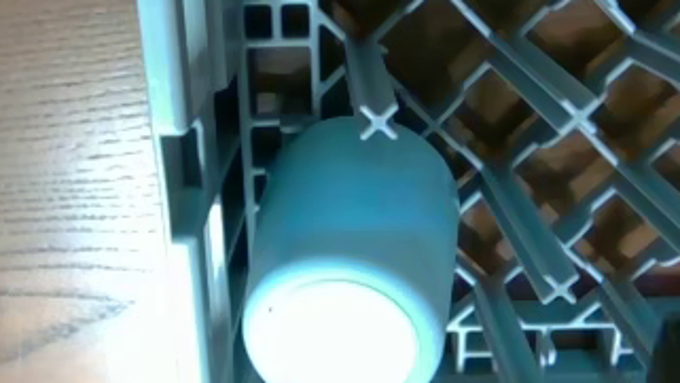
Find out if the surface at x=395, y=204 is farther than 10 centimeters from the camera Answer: yes
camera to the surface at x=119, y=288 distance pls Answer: Roughly 31.2 centimeters.
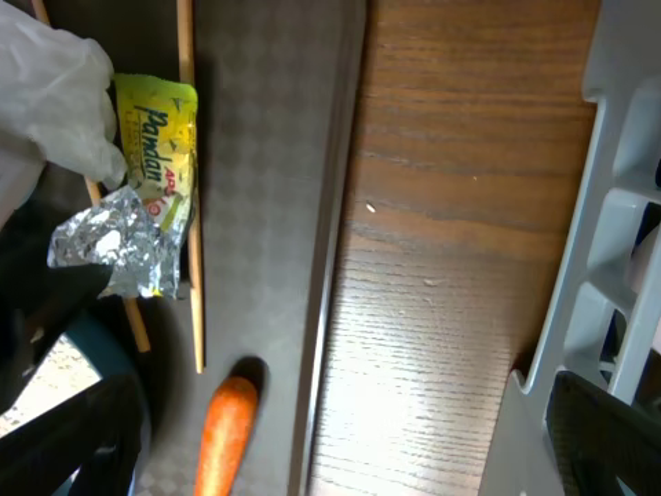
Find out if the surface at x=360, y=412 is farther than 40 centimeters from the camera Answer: no
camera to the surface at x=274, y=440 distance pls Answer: Roughly 30.6 centimeters.
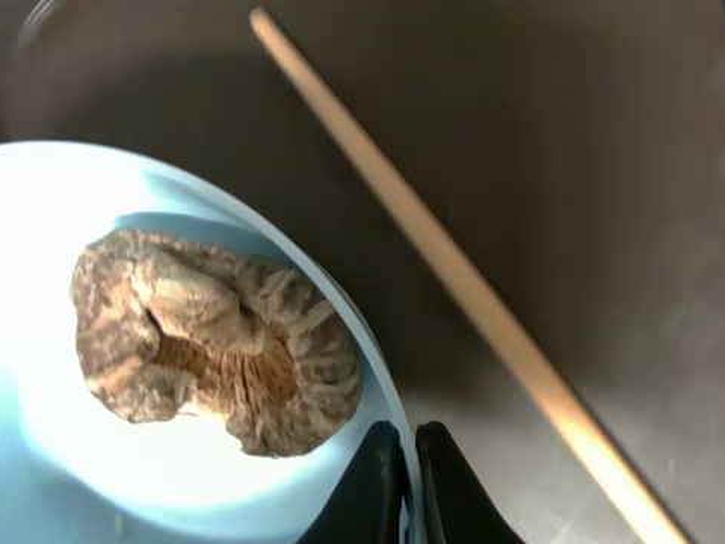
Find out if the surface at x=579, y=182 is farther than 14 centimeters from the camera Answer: no
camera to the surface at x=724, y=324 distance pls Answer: Roughly 10.3 centimeters.
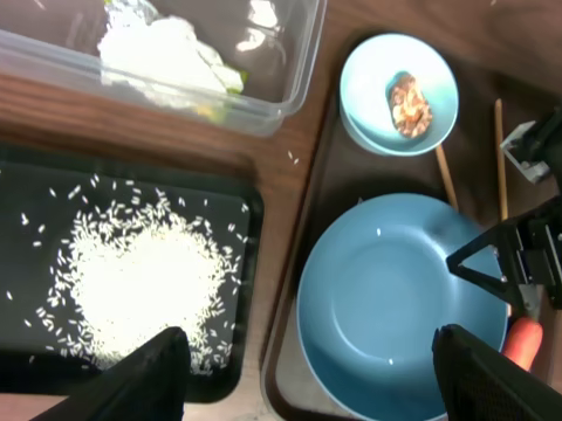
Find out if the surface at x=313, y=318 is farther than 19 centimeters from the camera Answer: yes
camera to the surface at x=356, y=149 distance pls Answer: Roughly 39.0 centimeters.
